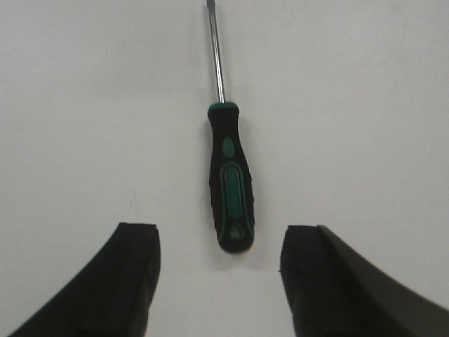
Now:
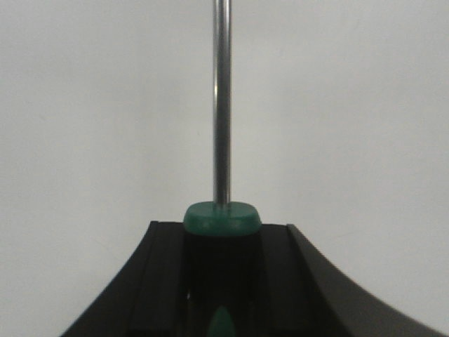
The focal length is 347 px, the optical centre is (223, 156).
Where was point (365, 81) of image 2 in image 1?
[316, 45]
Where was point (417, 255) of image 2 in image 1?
[372, 157]
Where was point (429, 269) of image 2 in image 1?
[383, 167]
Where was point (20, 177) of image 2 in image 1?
[94, 125]
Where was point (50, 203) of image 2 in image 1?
[113, 140]
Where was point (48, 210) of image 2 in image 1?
[112, 145]
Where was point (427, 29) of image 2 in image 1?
[353, 10]
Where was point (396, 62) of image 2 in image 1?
[335, 32]
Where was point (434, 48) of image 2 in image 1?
[360, 21]
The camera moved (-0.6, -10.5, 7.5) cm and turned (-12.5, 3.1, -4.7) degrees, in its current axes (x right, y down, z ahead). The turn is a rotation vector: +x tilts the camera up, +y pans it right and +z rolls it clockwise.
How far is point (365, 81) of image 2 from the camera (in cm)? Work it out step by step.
In image 1: (316, 45)
Lens distortion: small
Corrected for the turn = (316, 45) rotated by (12.5, -3.1, 4.7) degrees = (317, -35)
Shift in y = -35 - 81 = -116 px
Pixels from centre = -35 - 156 = -191 px
Depth = (focal length * move down - pixels from centre * move ahead) / shift = (347 * (-10.5) - (-191) * 7.5) / (-116) = (-3643.5 - (-1432.5)) / (-116) = -2211 / (-116) = 19.1 cm
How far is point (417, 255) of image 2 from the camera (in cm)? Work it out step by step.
In image 1: (372, 157)
Lens distortion: small
Corrected for the turn = (372, 157) rotated by (12.5, -3.1, 4.7) degrees = (355, 93)
Shift in y = 93 - 255 = -162 px
Pixels from centre = 93 - 156 = -63 px
Depth = (focal length * move down - pixels from centre * move ahead) / shift = (347 * (-10.5) - (-63) * 7.5) / (-162) = (-3643.5 - (-472.5)) / (-162) = -3171 / (-162) = 19.6 cm
